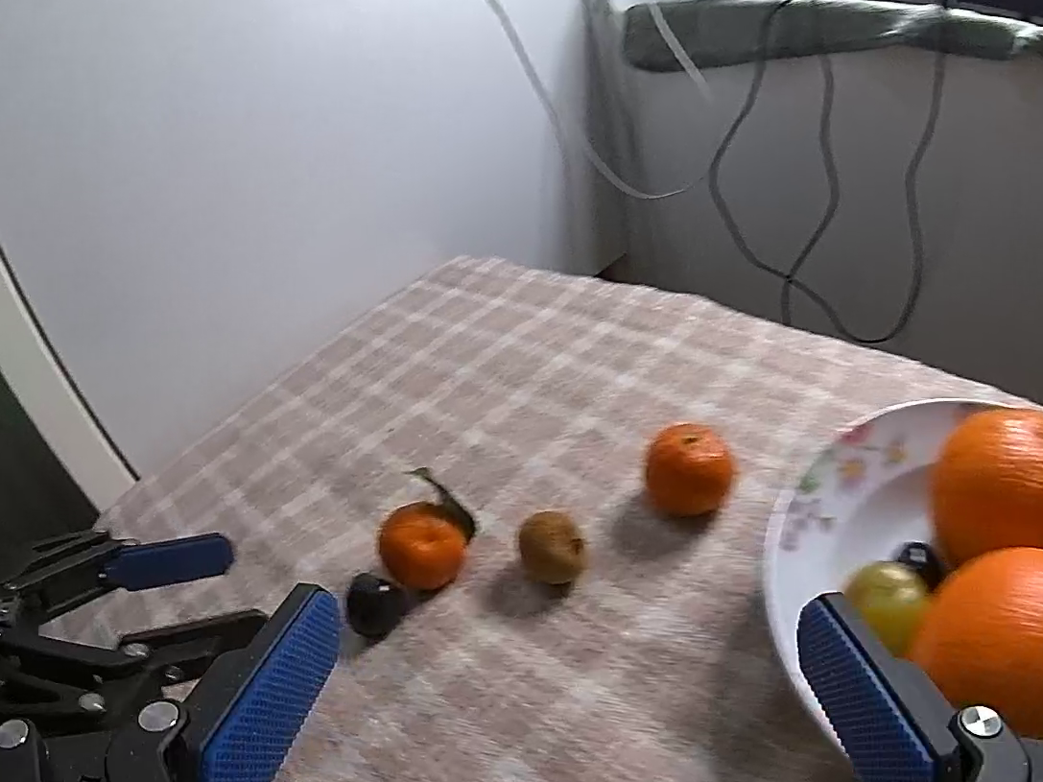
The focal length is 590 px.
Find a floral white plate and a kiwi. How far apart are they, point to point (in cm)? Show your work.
Floral white plate: at (809, 485), depth ≈ 20.7 cm
Kiwi: at (550, 548), depth ≈ 22.4 cm
Gap in the image plane ≈ 10.0 cm
Depth gap = 22.4 - 20.7 = 1.7 cm
Total distance = √(gap in the image plane² + depth gap²) = √(10.0² + 1.7²) = 10.1 cm
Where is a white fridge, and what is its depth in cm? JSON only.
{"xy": [225, 111], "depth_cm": 33.7}
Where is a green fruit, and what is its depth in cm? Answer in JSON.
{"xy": [888, 592], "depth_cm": 15.8}
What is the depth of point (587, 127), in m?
0.629
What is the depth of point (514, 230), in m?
0.603
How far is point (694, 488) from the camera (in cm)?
23.3
